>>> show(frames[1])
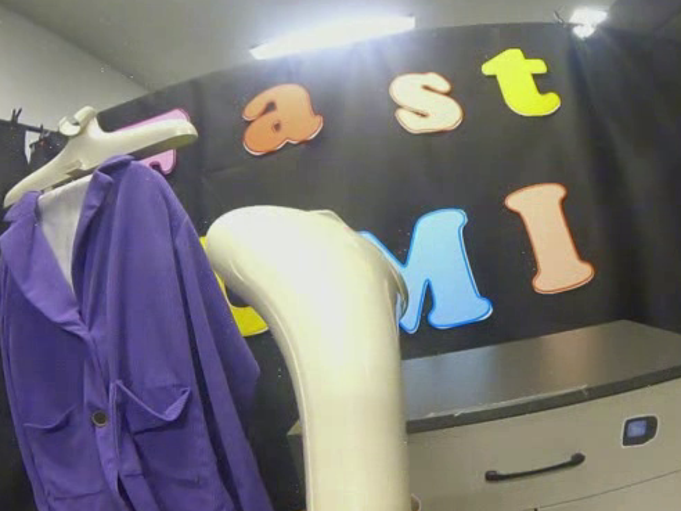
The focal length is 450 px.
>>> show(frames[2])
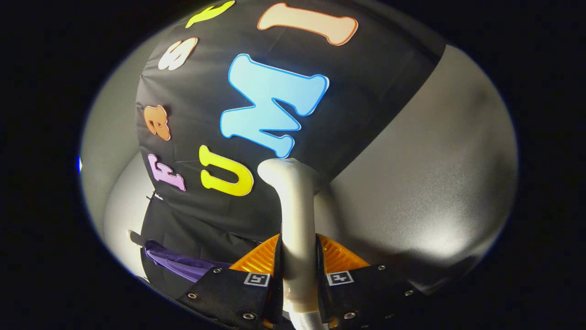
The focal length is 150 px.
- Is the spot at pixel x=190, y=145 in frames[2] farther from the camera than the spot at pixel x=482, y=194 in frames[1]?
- nope
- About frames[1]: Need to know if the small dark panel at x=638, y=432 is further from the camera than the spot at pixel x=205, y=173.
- nope
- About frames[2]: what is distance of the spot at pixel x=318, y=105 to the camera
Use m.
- roughly 0.394 m
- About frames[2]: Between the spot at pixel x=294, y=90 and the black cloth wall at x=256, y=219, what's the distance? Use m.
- roughly 0.842 m
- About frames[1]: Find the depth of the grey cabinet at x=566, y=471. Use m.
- roughly 0.390 m
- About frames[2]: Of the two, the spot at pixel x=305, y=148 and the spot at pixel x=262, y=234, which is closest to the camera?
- the spot at pixel x=305, y=148
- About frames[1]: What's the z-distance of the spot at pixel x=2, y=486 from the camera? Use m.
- roughly 0.754 m
